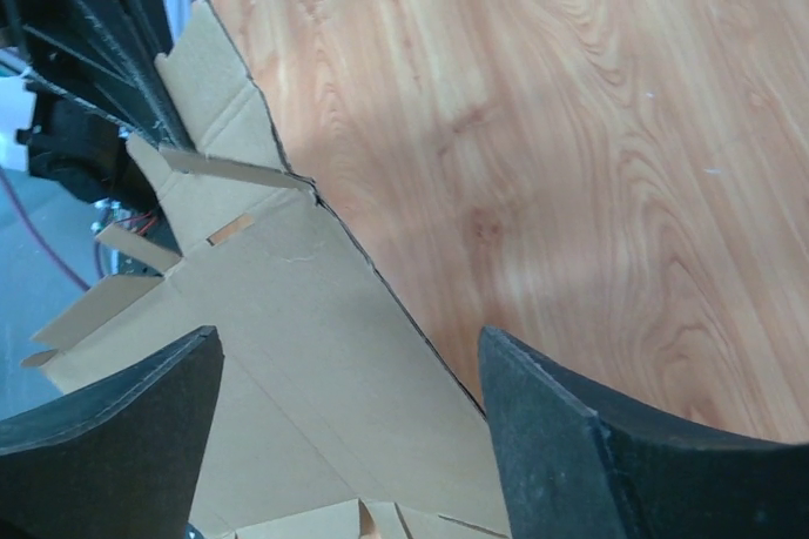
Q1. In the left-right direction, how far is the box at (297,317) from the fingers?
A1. 0.017 m to the left

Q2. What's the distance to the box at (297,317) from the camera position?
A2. around 0.222 m

